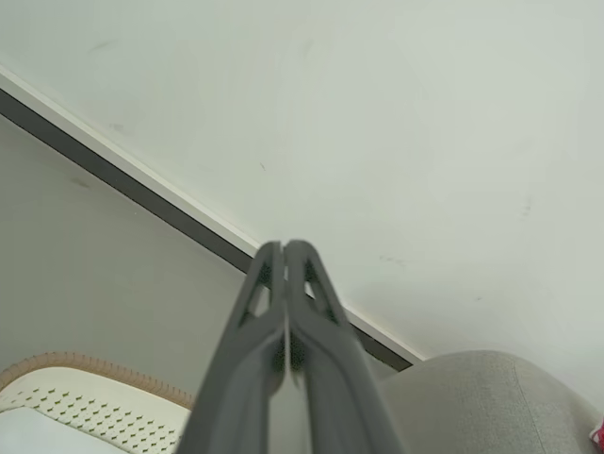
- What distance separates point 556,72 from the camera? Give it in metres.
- Around 0.615m.
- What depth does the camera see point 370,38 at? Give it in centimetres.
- It's 59.0cm away.
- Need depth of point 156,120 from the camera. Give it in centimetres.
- Point 156,120 sits about 66.7cm away.
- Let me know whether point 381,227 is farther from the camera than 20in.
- yep
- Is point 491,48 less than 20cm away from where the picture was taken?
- nope
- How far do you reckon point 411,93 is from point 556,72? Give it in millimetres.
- It's about 188mm.
